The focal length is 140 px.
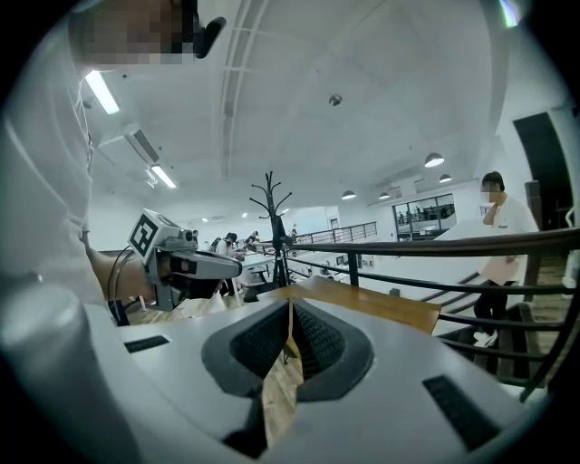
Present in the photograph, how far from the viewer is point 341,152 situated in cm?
400.5

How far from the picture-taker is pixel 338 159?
4.419 metres

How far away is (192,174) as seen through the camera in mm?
3555

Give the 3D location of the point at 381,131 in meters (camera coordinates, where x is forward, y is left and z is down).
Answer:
(2.932, -2.530, -2.782)

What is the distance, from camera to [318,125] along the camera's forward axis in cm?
284.9

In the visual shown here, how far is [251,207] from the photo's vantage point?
4.807 meters

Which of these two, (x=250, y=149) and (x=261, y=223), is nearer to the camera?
(x=250, y=149)

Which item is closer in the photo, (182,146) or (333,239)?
(182,146)

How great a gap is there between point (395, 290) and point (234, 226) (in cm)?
509.8

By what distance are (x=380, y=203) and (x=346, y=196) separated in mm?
2678

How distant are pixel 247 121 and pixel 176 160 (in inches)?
84.89

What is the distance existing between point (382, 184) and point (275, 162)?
5459 mm

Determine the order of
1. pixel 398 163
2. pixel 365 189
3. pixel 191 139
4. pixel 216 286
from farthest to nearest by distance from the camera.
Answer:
1. pixel 365 189
2. pixel 398 163
3. pixel 191 139
4. pixel 216 286

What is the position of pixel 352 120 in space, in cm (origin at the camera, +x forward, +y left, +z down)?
(264.7, -149.8, -271.5)

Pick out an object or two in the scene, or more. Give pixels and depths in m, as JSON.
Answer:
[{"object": "coat rack", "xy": [272, 217], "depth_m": 1.180}]

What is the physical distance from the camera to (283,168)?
15.339ft

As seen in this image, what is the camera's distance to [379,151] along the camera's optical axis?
12.658ft

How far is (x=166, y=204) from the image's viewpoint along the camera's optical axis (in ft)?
12.015
